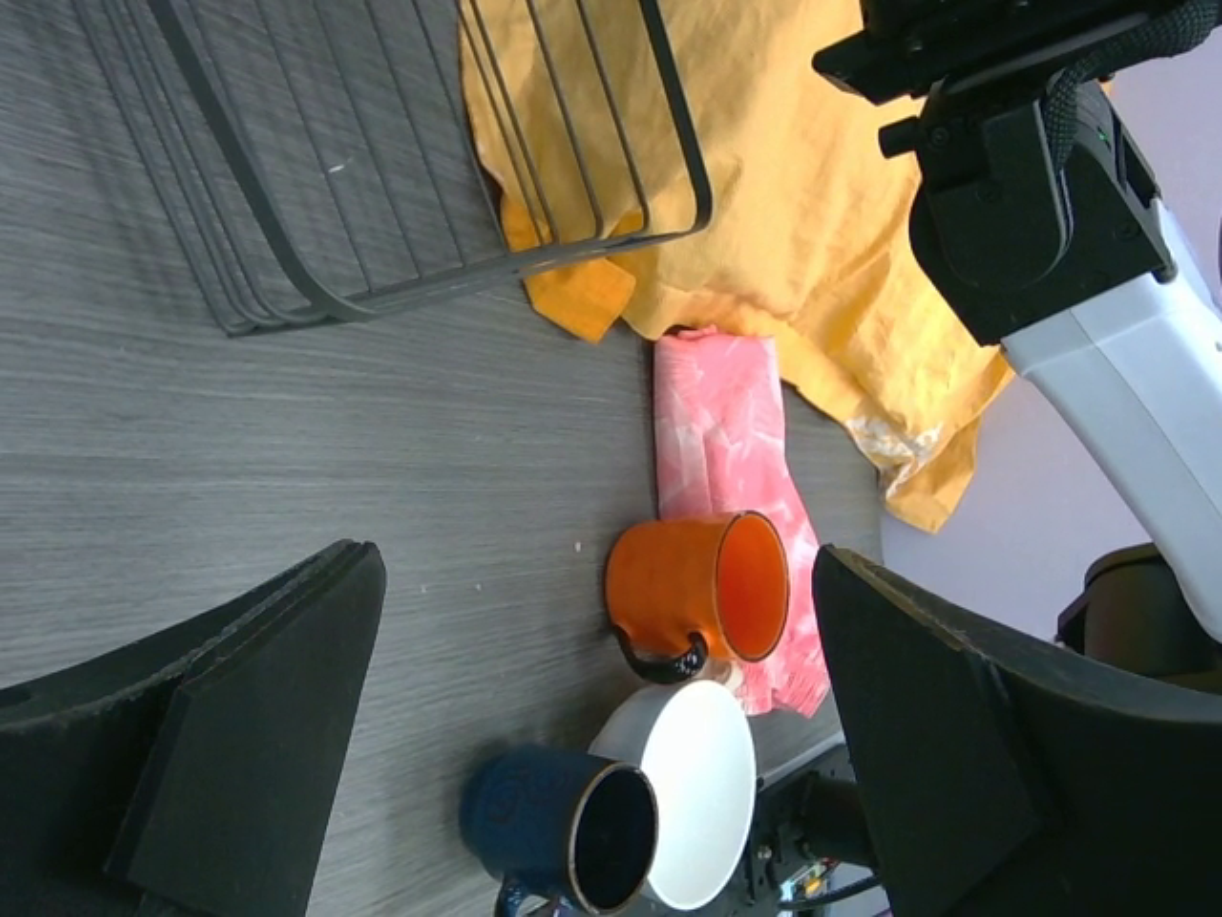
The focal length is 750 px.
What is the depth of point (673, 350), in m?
0.514
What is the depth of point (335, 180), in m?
0.348
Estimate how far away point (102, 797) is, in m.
0.066
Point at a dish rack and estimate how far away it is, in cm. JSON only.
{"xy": [298, 128], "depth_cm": 33.6}
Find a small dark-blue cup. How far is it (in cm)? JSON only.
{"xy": [562, 822], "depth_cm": 31.9}
